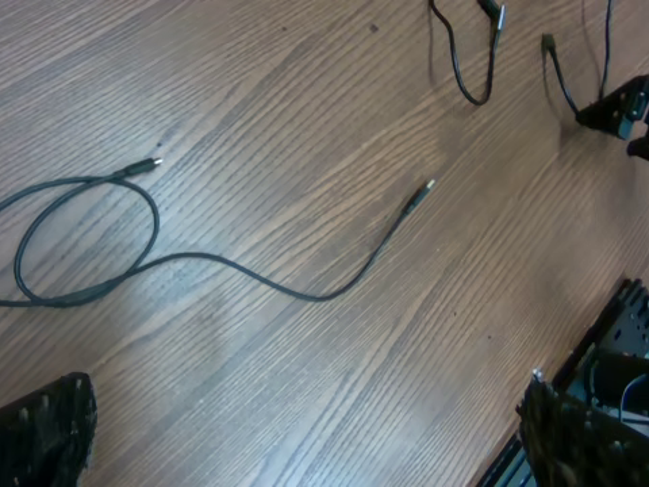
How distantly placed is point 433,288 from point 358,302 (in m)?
0.09

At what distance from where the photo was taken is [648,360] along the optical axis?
0.47m

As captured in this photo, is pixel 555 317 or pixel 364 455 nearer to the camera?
pixel 364 455

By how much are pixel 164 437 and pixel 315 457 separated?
142mm

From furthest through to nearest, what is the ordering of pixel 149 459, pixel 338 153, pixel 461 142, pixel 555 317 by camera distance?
pixel 555 317 → pixel 461 142 → pixel 338 153 → pixel 149 459

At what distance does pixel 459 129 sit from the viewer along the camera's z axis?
1.682 ft

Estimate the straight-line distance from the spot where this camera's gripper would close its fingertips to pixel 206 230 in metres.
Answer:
0.32

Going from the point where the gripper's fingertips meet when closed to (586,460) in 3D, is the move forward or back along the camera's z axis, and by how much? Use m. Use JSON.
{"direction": "back", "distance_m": 0.019}

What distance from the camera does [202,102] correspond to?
399mm

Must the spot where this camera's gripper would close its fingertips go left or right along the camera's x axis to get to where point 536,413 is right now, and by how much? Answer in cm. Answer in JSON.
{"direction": "right", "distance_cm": 4.7}

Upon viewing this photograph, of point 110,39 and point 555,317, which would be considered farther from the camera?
point 555,317

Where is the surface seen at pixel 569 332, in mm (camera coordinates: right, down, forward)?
(308, 111, 555)

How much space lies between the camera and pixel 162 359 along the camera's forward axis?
14.53 inches

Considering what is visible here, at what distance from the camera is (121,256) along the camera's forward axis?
363 millimetres

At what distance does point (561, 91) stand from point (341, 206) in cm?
36.8

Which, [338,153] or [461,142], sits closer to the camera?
[338,153]

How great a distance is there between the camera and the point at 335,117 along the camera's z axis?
45.2cm

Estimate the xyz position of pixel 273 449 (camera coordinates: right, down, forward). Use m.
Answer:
(-0.047, 0.189, 0.400)

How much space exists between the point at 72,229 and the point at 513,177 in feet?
1.57

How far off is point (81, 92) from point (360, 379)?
36.3 cm

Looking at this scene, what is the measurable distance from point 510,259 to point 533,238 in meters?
0.05

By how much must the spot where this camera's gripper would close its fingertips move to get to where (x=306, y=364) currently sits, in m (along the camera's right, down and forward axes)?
(-0.015, 0.081, 0.323)

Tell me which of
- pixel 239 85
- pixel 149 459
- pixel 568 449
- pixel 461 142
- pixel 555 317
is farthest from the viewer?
pixel 555 317

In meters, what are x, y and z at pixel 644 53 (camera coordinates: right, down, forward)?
(0.481, -0.286, 0.664)

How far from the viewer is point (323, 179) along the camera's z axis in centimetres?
44.1

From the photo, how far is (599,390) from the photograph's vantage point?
1.663ft

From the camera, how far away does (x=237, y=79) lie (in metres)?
0.41
